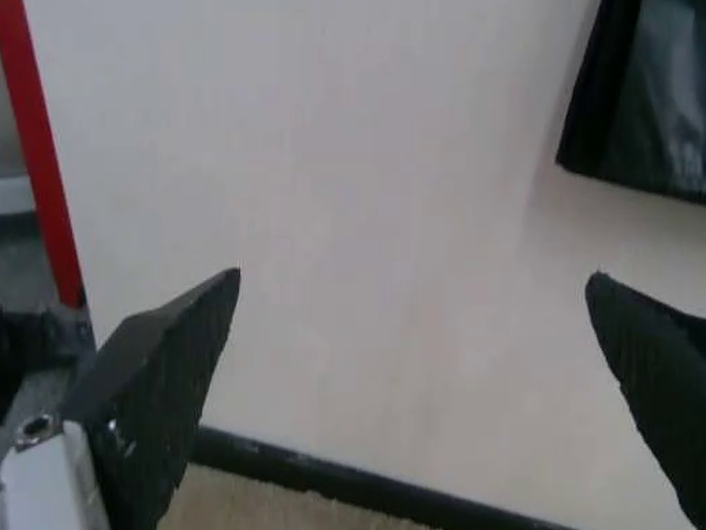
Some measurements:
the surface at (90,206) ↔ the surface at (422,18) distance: 0.337 metres
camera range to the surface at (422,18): 0.316 metres
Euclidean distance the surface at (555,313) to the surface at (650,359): 0.332 metres
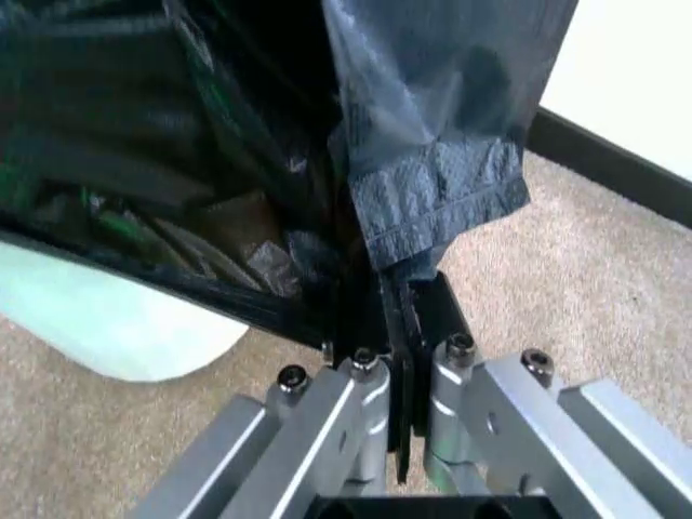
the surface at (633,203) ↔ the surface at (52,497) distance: 0.718 metres
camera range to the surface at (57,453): 0.248 metres
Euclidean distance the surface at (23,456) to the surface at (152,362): 0.099 metres
